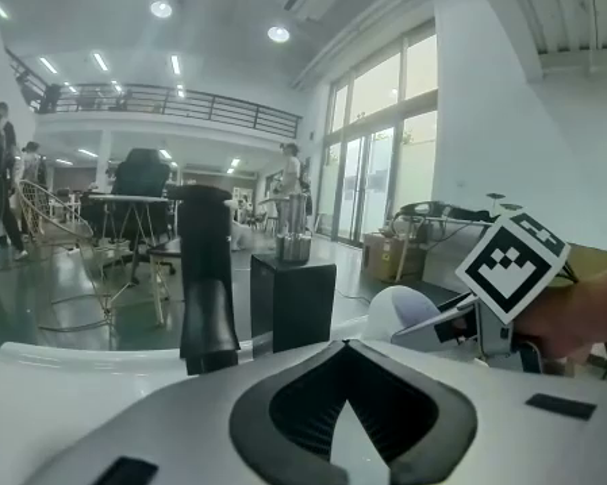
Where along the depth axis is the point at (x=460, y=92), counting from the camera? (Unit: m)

1.705 meters

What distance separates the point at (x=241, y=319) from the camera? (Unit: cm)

116.8 centimeters

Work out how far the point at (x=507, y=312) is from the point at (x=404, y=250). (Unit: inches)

80.1 inches

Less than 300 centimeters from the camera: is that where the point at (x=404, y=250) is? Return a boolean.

true

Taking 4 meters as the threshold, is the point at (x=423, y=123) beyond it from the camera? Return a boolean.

false

